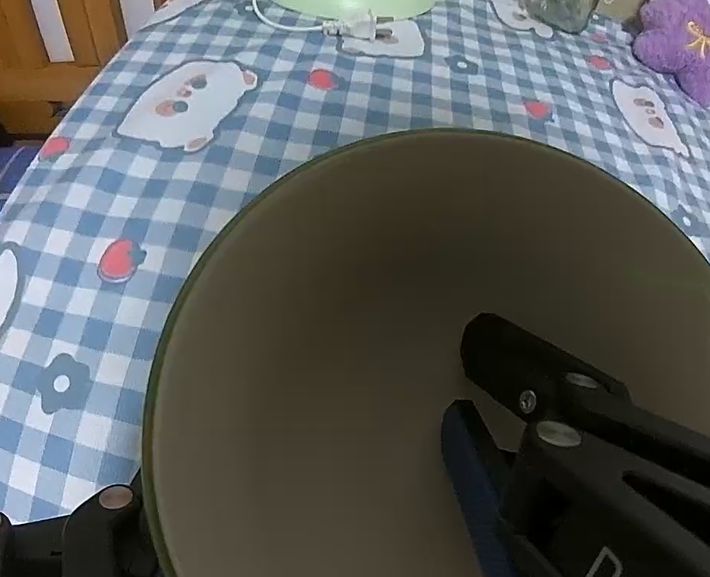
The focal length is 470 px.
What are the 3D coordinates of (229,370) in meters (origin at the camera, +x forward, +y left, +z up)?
(0.079, 0.022, -0.014)

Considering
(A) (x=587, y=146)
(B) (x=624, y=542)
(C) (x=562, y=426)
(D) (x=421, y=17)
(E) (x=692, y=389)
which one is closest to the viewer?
(B) (x=624, y=542)

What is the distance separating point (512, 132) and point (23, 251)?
1.037 ft

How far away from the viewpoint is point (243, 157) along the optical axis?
0.256m

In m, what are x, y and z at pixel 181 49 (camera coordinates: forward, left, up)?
(0.309, 0.133, 0.185)

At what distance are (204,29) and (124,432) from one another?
31.3 centimetres

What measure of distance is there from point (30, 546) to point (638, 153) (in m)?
0.414

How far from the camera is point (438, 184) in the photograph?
0.335ft

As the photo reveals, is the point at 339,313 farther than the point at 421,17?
No

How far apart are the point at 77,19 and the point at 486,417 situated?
2.316 feet

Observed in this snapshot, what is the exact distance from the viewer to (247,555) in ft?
0.230

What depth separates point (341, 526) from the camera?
0.095 metres

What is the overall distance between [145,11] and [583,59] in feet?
1.790

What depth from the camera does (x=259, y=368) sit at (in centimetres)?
8.7

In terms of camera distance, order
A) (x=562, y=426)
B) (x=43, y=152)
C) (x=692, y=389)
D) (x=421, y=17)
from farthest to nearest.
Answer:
(x=421, y=17) > (x=43, y=152) > (x=692, y=389) > (x=562, y=426)

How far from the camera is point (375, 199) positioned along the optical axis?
3.86 inches

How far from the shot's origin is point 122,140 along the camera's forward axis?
0.250 metres

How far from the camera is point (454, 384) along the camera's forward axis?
123mm

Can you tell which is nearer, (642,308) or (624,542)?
(624,542)

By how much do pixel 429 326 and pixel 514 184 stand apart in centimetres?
4.2

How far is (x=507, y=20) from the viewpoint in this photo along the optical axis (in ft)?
1.318

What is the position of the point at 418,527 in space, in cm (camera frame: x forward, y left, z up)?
(10.7, -1.7, -6.1)
